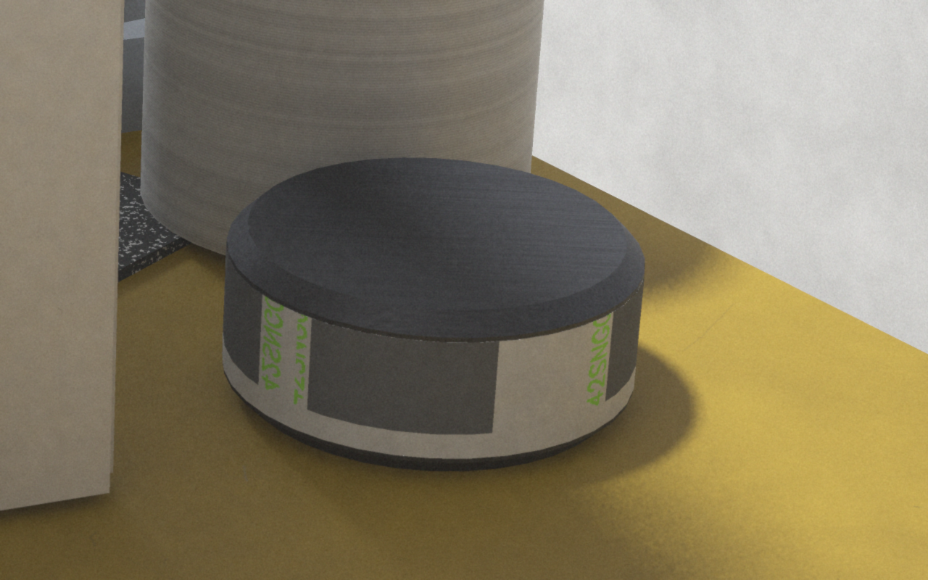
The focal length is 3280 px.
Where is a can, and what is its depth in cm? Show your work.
Position in the image: (431, 313)
Edges: (224, 305), (639, 323)
Apparent size = √((639 − 224)² + (323 − 305)²) = 415 px
Actual size ≈ 8.3 cm
Depth = focal length × actual size / apparent size = 3280 × 8.3 / 415 = 65.6 cm
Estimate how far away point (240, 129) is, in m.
0.710
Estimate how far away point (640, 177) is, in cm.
120.5
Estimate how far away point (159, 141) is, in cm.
73.1
